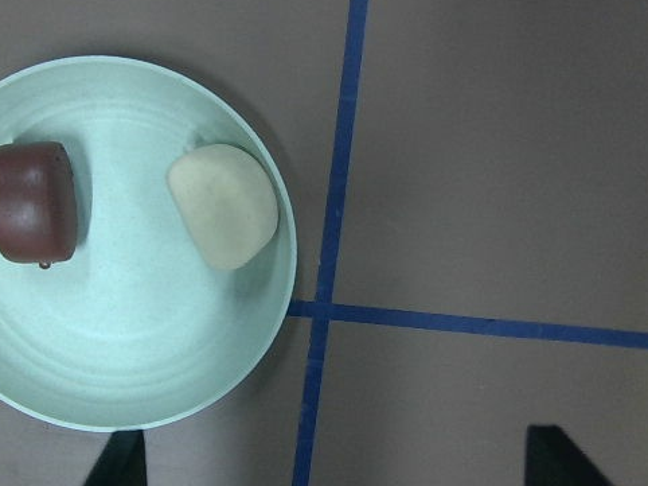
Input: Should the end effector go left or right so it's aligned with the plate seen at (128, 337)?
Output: left
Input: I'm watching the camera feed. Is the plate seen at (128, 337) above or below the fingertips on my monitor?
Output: above
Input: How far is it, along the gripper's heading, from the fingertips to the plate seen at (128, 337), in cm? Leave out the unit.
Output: 19.5
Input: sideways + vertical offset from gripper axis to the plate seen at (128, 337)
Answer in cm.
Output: left 10.1, then down 3.1
